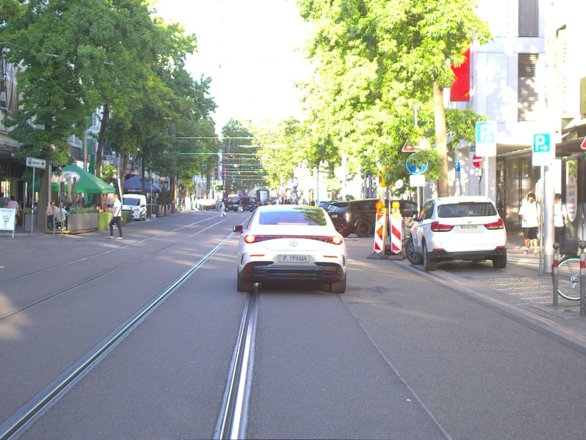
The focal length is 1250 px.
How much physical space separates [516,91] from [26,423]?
4414cm

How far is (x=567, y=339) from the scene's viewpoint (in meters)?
14.6

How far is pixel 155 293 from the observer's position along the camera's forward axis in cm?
2010

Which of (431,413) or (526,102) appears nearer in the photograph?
(431,413)

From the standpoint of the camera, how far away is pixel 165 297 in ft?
64.3

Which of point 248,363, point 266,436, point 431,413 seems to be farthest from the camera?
point 248,363

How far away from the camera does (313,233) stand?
19928 mm

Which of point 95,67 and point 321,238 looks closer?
point 321,238

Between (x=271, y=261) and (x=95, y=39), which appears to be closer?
(x=271, y=261)

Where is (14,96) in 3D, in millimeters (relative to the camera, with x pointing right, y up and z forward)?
(-14810, 6520, 66584)

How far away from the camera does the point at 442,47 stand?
34.5 m

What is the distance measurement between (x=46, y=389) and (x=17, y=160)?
59.2m

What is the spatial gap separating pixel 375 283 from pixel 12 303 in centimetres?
785

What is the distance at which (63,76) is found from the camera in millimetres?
55503

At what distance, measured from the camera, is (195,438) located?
316 inches

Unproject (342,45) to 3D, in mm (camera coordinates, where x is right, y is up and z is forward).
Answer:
(2215, 7773, 56316)

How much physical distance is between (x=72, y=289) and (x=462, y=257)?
37.3 feet

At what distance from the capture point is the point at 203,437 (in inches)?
321

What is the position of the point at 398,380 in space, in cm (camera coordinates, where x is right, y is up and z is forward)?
(91, -138, 1087)

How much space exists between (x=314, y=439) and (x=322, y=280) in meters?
11.8

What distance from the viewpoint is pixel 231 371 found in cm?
1128

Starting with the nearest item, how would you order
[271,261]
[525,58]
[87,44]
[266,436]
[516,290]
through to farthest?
[266,436] < [271,261] < [516,290] < [525,58] < [87,44]

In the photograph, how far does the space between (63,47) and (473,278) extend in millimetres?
31165
